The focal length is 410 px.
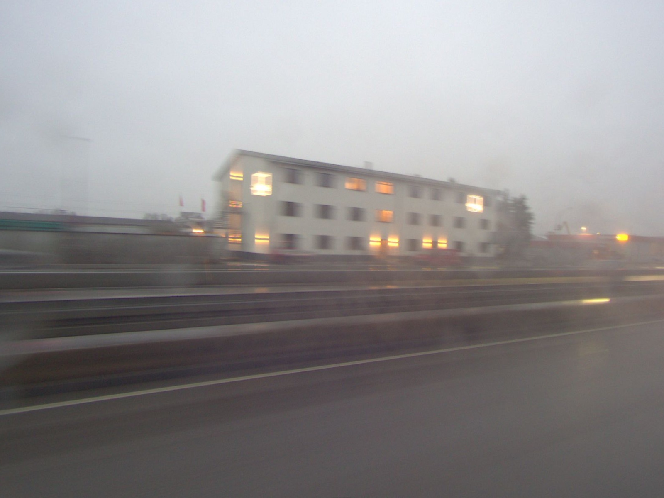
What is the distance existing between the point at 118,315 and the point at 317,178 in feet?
115

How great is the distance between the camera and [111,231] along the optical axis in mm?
27317

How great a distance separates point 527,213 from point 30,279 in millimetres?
59778

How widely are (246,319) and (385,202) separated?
38.7 m

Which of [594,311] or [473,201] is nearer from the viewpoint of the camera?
[594,311]

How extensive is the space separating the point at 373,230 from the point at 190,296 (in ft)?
124

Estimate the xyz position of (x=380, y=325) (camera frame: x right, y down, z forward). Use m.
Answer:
(0.92, 1.37, 7.61)

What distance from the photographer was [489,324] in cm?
798

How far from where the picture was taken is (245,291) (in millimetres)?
6649

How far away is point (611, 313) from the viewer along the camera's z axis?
10157 millimetres

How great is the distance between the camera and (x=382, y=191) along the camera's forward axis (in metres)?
43.6

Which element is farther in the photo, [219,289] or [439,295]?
[439,295]

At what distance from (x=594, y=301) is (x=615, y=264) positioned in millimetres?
1169

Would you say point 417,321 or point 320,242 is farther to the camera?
point 320,242

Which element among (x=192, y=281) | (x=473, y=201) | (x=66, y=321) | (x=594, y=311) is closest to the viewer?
(x=66, y=321)

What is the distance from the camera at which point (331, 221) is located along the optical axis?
132 ft

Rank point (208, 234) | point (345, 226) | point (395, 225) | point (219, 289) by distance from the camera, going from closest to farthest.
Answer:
1. point (219, 289)
2. point (208, 234)
3. point (345, 226)
4. point (395, 225)

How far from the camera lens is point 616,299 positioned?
1277 centimetres

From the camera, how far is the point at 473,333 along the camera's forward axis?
754cm

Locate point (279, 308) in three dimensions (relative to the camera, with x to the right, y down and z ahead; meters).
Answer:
(-0.79, 0.86, 6.15)

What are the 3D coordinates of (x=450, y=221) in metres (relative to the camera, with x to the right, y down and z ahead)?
(14.39, -3.19, 49.29)

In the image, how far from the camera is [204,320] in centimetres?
561

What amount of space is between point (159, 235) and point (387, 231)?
23.6m
